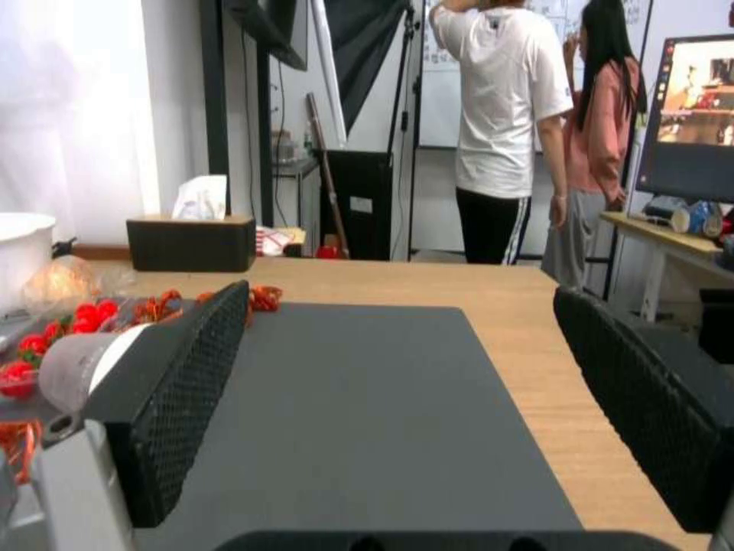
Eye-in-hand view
Please tell me the depth of the glowing computer monitor near (689, 114) as seen from the camera.
Options: 3.6 ft | 16.9 ft | 7.7 ft | 1.6 ft
3.6 ft
Please tell me the depth of the point at (383, 461) as seen from the camera.
Options: 1.1 ft | 2.0 ft
1.1 ft
Please tell me the depth of the point at (621, 267) as seen from the camera.
Options: 2.0 ft | 8.8 ft | 1.0 ft | 4.2 ft
8.8 ft
Please tell me the depth of the point at (333, 164) as seen from the camera.
Options: 13.8 ft | 9.2 ft
9.2 ft
Please tell me the depth of the point at (327, 223) as seen from the camera.
Options: 20.1 ft | 4.6 ft | 2.2 ft | 9.6 ft
9.6 ft
Please tell me the depth of the point at (643, 27) as seen from the camera.
Options: 11.7 ft | 7.7 ft
7.7 ft
If I drew a straight line from the glowing computer monitor near (689, 114) to the point at (333, 164), how long would it be?
Options: 6.9 ft | 3.8 ft
6.9 ft
